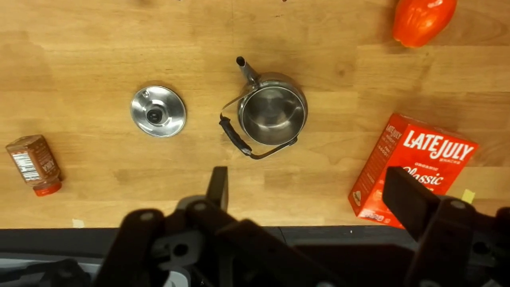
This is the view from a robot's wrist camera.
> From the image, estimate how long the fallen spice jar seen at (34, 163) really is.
My estimate is 113 millimeters.
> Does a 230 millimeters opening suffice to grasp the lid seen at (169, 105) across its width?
Yes
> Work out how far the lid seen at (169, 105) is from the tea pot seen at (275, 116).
Approximately 185 millimeters.
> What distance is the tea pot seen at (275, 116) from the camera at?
It's about 524 millimeters away.
